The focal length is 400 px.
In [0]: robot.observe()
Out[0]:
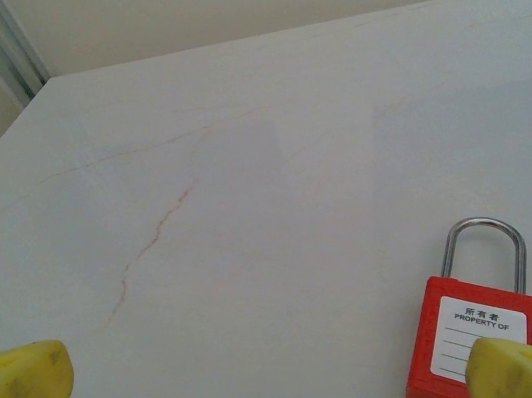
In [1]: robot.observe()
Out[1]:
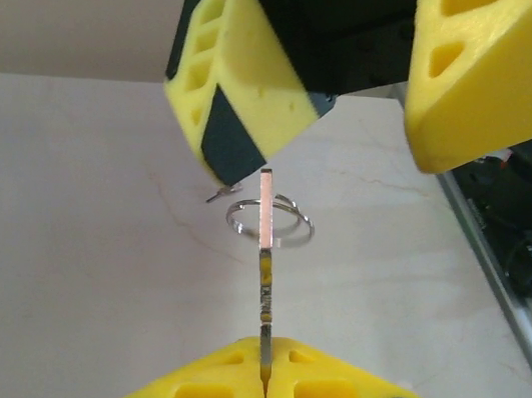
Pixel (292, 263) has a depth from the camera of 0.35 m.
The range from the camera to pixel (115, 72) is 0.63 m.
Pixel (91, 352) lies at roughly 0.28 m from the camera.
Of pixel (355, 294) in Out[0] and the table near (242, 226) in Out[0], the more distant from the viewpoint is the table near (242, 226) in Out[0].
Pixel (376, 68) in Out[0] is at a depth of 0.31 m.
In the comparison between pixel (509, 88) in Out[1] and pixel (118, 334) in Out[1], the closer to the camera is pixel (509, 88) in Out[1].
